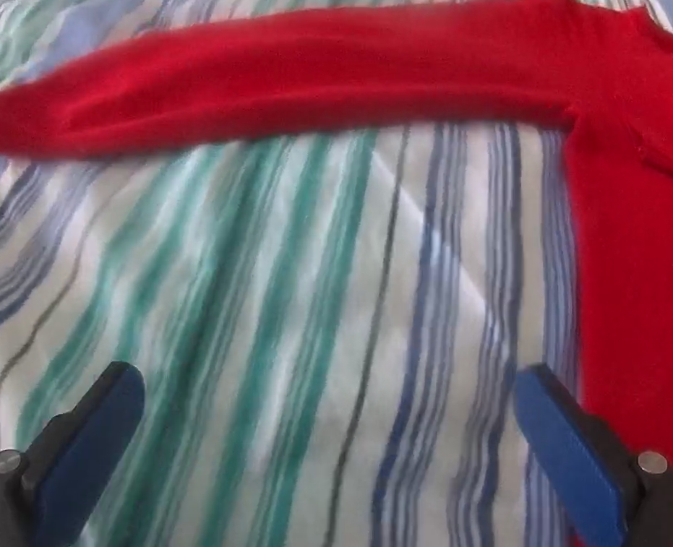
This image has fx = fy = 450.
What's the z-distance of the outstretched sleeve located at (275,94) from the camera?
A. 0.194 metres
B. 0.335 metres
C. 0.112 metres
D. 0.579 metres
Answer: A
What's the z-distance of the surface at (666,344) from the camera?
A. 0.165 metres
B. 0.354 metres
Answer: A
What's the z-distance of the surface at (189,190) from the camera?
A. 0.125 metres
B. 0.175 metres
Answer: B
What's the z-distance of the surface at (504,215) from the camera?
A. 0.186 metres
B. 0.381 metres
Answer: A
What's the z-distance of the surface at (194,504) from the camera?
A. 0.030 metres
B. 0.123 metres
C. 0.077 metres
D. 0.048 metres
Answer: B
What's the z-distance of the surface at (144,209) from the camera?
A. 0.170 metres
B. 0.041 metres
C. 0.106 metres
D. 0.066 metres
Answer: A
